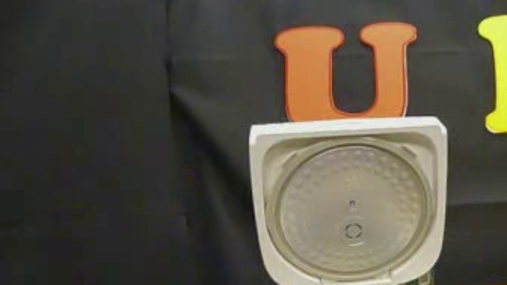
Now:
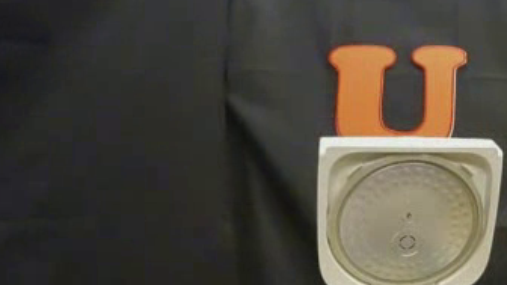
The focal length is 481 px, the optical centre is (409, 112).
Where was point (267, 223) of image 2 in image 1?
[225, 218]
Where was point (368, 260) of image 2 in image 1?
[314, 251]
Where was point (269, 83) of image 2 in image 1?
[213, 72]
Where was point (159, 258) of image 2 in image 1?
[118, 260]
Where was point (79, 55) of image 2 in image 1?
[18, 57]
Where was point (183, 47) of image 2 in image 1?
[124, 42]
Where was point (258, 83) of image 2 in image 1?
[204, 74]
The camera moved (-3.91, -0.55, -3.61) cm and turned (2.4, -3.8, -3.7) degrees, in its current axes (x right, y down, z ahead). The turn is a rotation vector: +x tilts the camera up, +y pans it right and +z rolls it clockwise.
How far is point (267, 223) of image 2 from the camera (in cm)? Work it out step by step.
Match in image 1: (225, 218)
Lens distortion: too large to triangulate
Depth by eye ~ 111.2 cm
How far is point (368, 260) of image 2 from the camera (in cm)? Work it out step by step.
Match in image 1: (314, 251)
Lens distortion: too large to triangulate
Depth by eye ~ 62.8 cm
